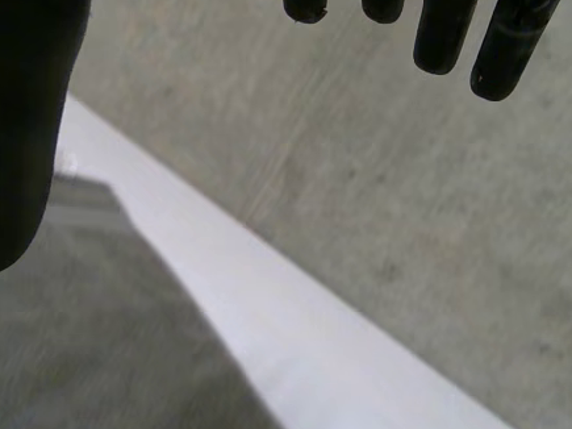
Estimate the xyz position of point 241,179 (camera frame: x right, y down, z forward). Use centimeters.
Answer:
(-6.5, -5.1, 75.3)

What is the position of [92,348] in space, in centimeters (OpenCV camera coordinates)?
(-16.2, 11.2, 43.5)

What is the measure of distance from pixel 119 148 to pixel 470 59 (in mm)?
508

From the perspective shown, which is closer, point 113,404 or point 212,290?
point 113,404

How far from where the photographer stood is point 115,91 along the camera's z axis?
0.821 meters

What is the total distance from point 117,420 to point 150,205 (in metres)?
0.341

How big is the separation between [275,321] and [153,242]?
172mm

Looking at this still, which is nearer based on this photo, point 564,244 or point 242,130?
point 564,244

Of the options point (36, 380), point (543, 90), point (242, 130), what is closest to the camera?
point (36, 380)

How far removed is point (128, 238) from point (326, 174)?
10.66 inches

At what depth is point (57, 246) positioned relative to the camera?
51.6 cm

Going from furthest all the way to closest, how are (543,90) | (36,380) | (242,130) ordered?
(242,130) → (543,90) → (36,380)

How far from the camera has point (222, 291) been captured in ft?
1.963

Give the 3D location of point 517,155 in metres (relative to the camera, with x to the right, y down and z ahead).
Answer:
(0.270, -0.068, 0.603)

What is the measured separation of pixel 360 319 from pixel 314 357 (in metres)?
0.139

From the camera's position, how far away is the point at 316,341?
23.79 inches

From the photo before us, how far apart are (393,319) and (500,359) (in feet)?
0.452

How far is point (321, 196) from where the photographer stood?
2.323ft

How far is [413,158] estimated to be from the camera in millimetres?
651

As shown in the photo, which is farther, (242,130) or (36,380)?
(242,130)

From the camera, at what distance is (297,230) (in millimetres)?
729

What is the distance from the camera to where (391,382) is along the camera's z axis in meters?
0.605

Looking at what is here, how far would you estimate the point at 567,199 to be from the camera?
23.19 inches
